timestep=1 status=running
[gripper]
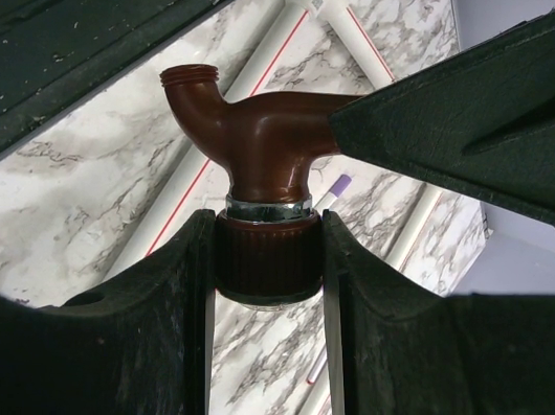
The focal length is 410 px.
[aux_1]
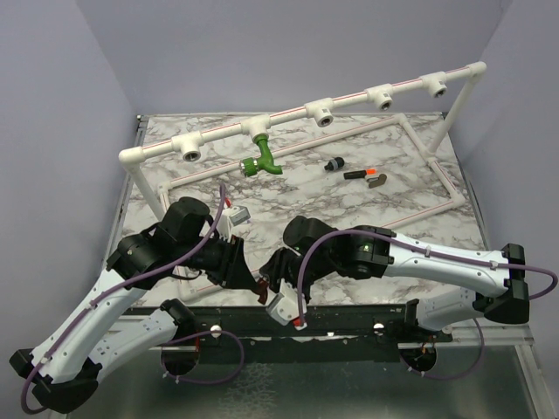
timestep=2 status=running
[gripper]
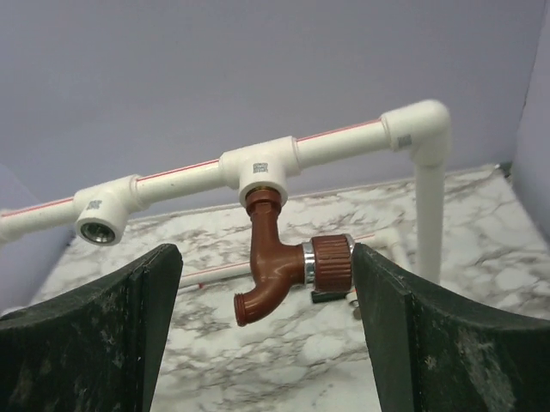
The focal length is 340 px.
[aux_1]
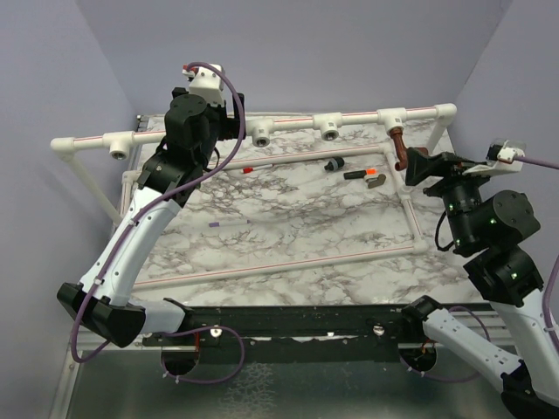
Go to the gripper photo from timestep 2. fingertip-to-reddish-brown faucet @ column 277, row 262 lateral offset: Right by 0.6 centimeters.
